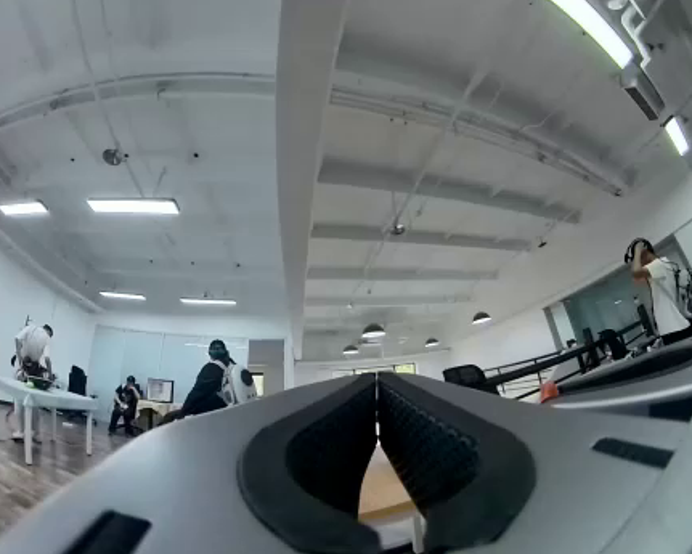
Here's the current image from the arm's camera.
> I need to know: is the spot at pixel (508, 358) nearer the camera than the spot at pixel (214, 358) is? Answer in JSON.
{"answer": false}
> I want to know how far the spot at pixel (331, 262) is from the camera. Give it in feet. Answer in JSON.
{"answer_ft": 17.9}
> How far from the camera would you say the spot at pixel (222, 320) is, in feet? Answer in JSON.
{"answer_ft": 19.2}
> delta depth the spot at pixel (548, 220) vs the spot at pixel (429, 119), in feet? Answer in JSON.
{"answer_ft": 7.0}
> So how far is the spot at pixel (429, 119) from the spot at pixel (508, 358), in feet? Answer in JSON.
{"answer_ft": 21.7}
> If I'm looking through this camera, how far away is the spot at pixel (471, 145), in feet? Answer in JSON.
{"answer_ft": 8.6}
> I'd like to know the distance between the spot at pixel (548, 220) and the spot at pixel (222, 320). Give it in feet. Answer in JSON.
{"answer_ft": 26.4}
